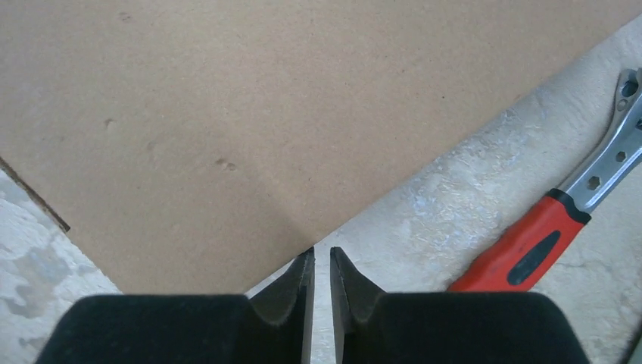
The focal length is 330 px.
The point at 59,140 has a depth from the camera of 11.1 cm.
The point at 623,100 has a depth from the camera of 18.3 cm.
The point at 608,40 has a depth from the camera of 18.1 cm.
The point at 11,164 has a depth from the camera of 11.2 cm.
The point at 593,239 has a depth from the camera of 20.8 cm.
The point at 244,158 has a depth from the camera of 11.9 cm.
